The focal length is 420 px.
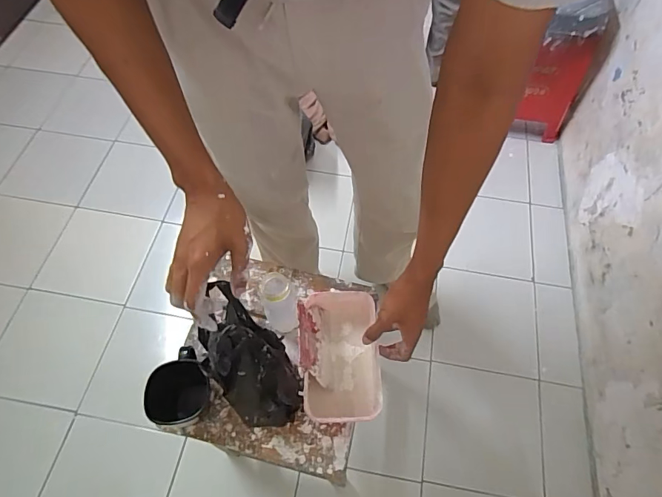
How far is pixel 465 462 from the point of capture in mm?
1061

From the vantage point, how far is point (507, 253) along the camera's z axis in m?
1.35

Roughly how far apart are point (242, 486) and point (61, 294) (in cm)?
78.2

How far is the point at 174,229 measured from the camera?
1.42m

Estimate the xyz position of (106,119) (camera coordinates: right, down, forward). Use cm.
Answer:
(-94.7, -54.7, 180.8)

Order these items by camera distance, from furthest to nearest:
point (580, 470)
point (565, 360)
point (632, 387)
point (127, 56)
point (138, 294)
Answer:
point (138, 294) → point (565, 360) → point (580, 470) → point (632, 387) → point (127, 56)

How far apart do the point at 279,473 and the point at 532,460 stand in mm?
643

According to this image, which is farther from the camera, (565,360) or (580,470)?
(565,360)

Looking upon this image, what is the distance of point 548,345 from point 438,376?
1.102 ft

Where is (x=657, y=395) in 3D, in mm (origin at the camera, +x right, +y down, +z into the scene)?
(683, 307, 862)

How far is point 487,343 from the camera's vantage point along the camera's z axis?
1.20m

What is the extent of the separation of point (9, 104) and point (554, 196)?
2.15 metres

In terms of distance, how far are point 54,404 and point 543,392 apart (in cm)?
130.9

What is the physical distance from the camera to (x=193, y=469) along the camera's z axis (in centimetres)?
106.0

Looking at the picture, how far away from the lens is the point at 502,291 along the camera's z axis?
1279 mm

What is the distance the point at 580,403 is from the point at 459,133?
1.04 metres

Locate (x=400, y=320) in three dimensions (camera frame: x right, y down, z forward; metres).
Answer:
(0.093, 0.096, 0.558)

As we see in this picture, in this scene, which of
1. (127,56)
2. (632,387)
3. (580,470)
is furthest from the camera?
(580,470)

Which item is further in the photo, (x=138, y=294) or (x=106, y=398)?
(x=138, y=294)

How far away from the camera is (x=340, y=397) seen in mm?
639

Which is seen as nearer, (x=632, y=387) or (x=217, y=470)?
(x=632, y=387)

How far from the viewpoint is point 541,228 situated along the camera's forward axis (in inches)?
54.41

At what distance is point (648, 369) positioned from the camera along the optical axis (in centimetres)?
90.5
